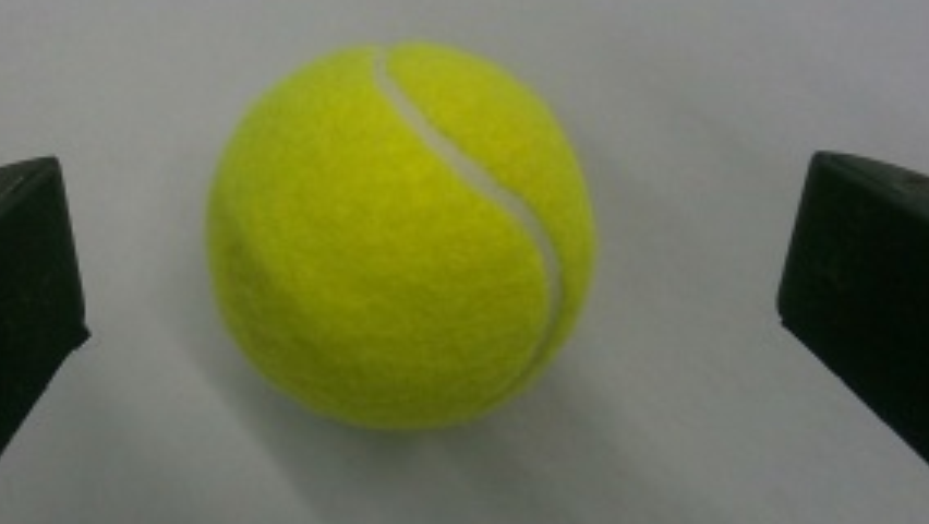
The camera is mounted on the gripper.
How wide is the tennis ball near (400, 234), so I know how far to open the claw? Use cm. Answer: Width-wise, the tennis ball near (400, 234) comes in at 6.1 centimeters.
